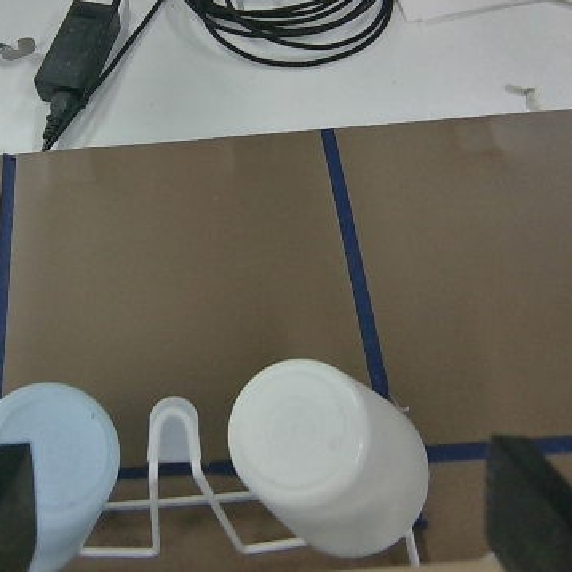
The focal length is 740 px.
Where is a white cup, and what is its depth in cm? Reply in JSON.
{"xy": [323, 451], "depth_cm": 28.2}
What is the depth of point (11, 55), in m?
0.706
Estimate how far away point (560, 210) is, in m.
0.501
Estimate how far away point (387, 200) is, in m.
0.513
